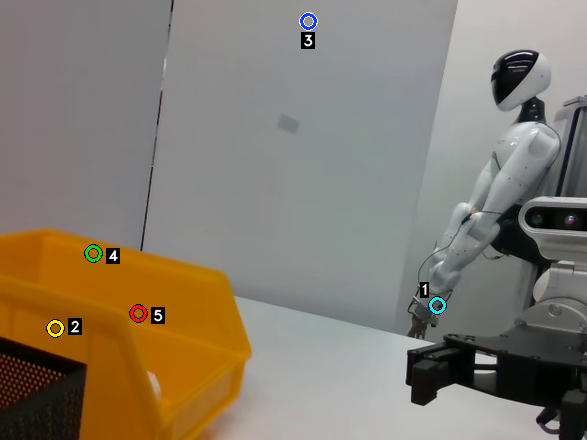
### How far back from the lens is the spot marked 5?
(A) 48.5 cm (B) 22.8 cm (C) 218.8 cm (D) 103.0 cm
A

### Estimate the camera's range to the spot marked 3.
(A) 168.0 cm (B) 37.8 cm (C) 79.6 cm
C

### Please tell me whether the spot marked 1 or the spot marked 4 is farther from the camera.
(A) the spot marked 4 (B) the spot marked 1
B

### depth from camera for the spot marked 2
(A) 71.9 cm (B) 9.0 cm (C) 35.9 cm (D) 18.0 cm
C

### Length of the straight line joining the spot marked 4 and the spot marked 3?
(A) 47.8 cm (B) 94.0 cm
A

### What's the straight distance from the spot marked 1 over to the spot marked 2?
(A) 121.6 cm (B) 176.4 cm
B

